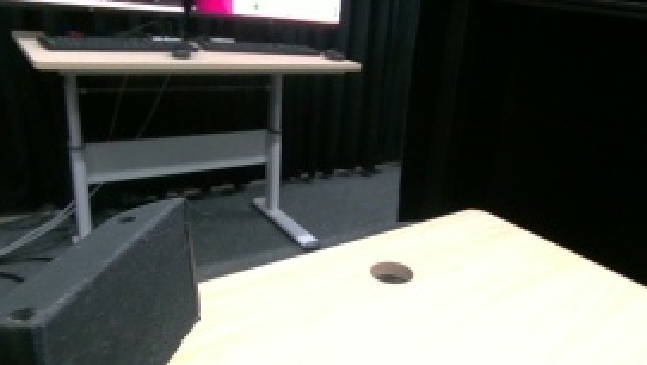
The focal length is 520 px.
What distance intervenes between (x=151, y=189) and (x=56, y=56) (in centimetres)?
97.6

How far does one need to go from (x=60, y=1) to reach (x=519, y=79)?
1491 mm

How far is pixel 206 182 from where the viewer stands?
101.89 inches

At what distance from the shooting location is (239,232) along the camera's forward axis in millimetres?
2208

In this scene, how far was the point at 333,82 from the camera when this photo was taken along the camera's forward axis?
2.668 meters

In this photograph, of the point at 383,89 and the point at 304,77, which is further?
the point at 383,89

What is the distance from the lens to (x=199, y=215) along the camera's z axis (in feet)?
7.726

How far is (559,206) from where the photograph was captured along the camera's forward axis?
1564 millimetres

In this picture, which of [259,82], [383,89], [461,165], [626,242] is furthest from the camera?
[383,89]

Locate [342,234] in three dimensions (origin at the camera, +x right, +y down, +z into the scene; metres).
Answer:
(0.090, 0.225, 2.238)

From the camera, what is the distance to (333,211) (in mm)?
2461

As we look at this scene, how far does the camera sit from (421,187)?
75.26 inches

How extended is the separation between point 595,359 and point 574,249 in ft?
3.933

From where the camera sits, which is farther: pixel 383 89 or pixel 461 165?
pixel 383 89

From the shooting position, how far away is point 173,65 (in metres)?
1.608

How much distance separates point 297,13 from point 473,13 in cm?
79.0

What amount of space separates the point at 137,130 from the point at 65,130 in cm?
25.3

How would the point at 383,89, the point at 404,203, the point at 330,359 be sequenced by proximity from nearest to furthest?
the point at 330,359 → the point at 404,203 → the point at 383,89

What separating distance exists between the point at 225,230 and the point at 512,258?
67.80 inches

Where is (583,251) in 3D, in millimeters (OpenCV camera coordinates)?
(799, 214, 1496)

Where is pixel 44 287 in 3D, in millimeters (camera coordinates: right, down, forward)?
(-34, 13, 68)

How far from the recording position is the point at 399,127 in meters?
2.989

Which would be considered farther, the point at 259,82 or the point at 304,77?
the point at 304,77
